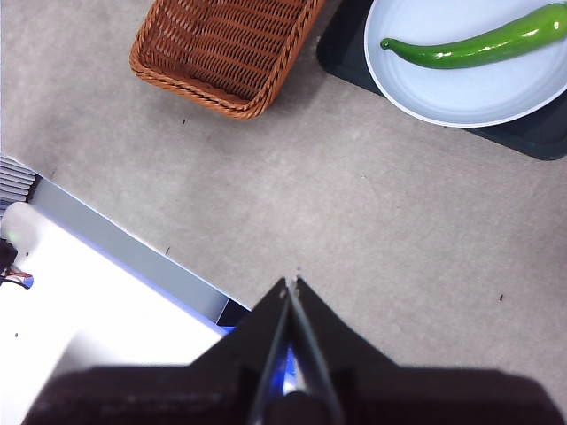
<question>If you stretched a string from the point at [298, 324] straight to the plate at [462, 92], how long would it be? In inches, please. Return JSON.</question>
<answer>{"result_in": 14}</answer>
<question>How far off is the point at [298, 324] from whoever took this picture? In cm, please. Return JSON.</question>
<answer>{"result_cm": 11}</answer>
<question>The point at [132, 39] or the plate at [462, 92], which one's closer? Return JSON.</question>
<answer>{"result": "plate at [462, 92]"}</answer>
